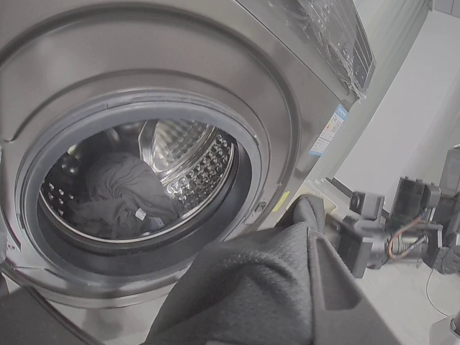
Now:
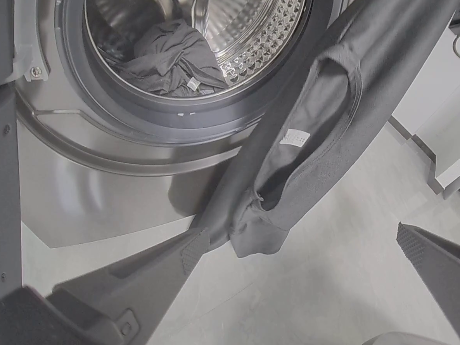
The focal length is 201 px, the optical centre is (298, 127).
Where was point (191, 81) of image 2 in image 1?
[138, 212]
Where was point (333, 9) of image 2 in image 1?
[253, 172]
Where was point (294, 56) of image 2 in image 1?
[227, 201]
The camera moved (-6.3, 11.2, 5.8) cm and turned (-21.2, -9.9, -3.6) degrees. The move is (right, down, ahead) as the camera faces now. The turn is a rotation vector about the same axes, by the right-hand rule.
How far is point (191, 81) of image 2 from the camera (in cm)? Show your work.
Same point in image 1: (138, 212)
Lens distortion: too large to triangulate
Depth by eye ~ 38.6 cm
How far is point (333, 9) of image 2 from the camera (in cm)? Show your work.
Same point in image 1: (253, 172)
Lens distortion: too large to triangulate
Depth by eye ~ 24.6 cm
